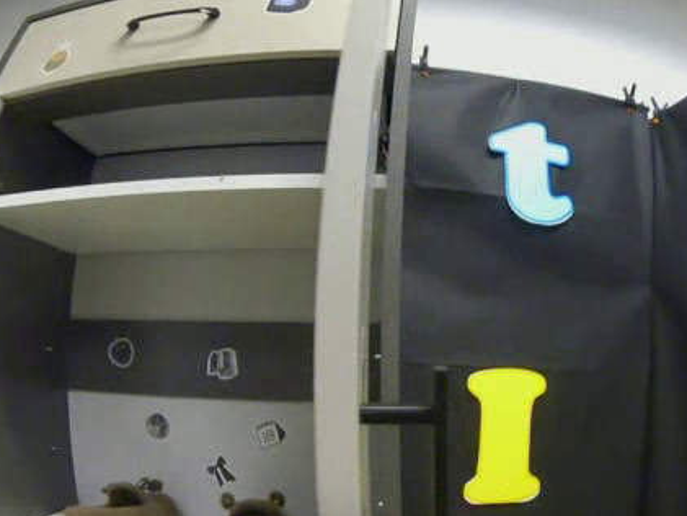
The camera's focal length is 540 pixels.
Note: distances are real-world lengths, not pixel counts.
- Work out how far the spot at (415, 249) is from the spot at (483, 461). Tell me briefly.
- Somewhere around 0.517 m.
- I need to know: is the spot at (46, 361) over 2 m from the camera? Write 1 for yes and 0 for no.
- 0
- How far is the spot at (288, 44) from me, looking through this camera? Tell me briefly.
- Looks like 0.530 m.
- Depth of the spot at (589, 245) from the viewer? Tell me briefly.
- Roughly 1.037 m from the viewpoint.
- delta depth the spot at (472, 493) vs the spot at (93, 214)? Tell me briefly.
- That's about 0.343 m.
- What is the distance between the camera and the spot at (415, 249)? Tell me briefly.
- Somewhere near 1.066 m.
